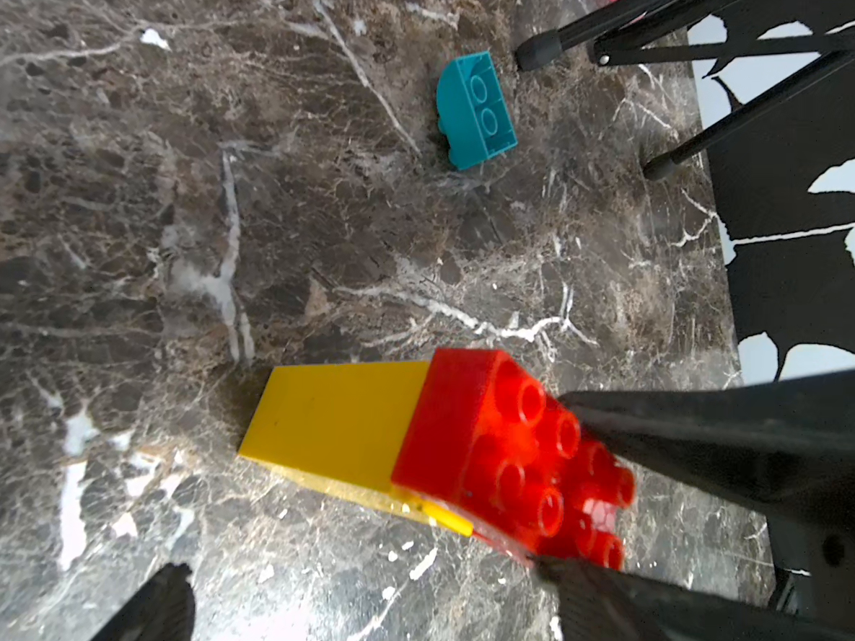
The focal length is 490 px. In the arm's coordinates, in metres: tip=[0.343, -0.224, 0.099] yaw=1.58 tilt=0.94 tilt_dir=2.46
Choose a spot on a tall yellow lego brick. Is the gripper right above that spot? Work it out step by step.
Tall yellow lego brick: pixel (331, 420)
Where the gripper would land: (203, 517)
Error right in the image ≈ 0.014 m
Error up in the image ≈ 0.029 m
Image right, in the arm's axes = (cos(yaw), sin(yaw)) = (cos(1.58), sin(1.58)) = (-0.009, 1.000)
Image up, in the arm's axes = (-sin(yaw), cos(yaw)) = (-1.000, -0.009)
Move = error right × image right + error up × image up = 0.014 × (-0.009, 1.000) + 0.029 × (-1.000, -0.009) = (-0.029, 0.014) m
Goal = tip + move = (0.343, -0.224) + (-0.029, 0.014) = (0.314, -0.210) m
Distance to move = √((-0.029)² + 0.014²) = 0.032 m
Lined up (within 0.02 m)? 0.032 ≥ 0.02, so no
